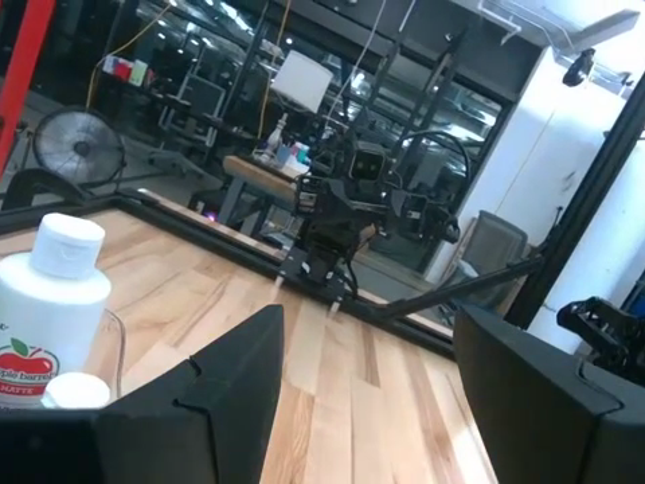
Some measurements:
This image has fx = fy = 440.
Tell me how far into the scene the surface at x=206, y=89 sits, measured from the camera. Report lengths in m. Digits only.
Answer: 4.57
Between the surface at x=186, y=162 and the surface at x=294, y=280, what's closest to the camera?
Answer: surface at x=294, y=280
Tell me how far into the scene the surface at x=550, y=77 sits, measured from the camera. Report lengths in m. Digits only.
Answer: 4.40
Find which of the surface at x=225, y=365 and the surface at x=329, y=406 lies farther from the camera.
Answer: surface at x=329, y=406
The surface at x=85, y=168 — depth? Report lengths in m. Digits only.
Answer: 3.20
